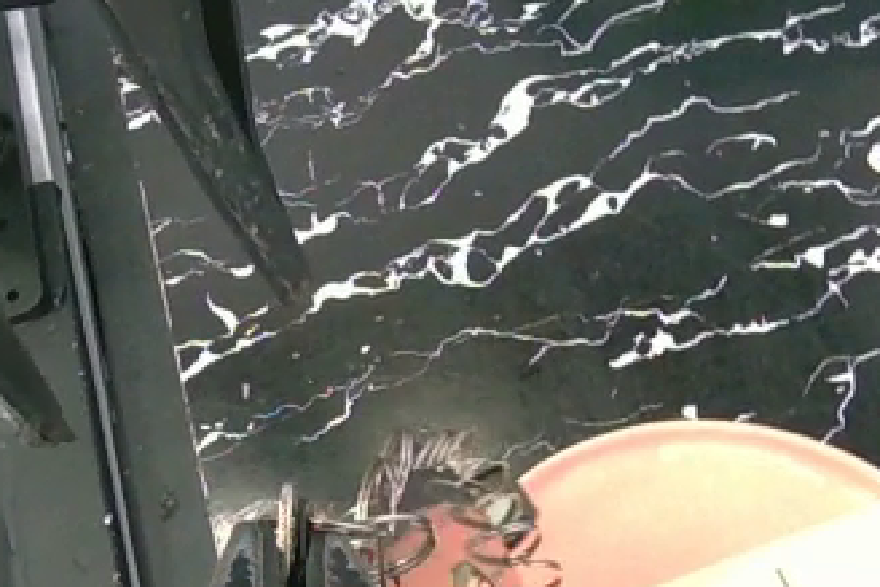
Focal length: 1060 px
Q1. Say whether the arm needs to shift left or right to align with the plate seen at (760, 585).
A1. Right.

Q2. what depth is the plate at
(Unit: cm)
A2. 37.4cm.

